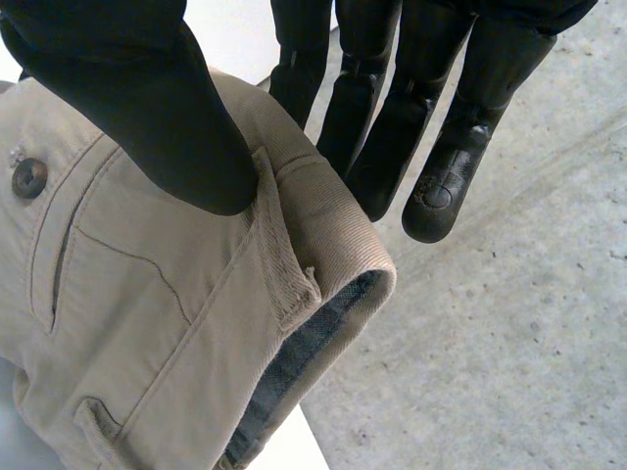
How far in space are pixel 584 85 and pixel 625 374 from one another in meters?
0.488

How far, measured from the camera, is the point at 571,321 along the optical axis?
57.8cm

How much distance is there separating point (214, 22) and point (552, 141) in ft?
2.363

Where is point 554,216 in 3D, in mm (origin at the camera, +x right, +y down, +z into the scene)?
(405, -25, 632)

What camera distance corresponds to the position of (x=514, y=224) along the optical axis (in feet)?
2.134

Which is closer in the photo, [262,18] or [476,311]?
[476,311]

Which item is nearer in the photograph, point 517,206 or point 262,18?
point 517,206

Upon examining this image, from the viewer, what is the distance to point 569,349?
0.569 metres

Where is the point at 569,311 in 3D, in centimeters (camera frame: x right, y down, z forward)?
(39.6, 12.2, 58.3)

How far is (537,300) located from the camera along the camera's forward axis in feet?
1.979

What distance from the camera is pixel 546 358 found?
57.5cm

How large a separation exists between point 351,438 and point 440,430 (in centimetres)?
14.3

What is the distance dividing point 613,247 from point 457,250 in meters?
0.228

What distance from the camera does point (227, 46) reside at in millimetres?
886

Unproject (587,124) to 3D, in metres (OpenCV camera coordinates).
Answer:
(0.479, -0.185, 0.661)

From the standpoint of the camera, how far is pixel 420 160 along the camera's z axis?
75.3cm

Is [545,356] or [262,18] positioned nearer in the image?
[545,356]

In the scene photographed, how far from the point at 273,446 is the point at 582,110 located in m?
0.745

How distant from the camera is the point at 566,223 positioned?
0.623 m

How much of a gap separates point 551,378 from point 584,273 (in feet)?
0.554

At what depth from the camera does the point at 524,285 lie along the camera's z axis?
616 mm
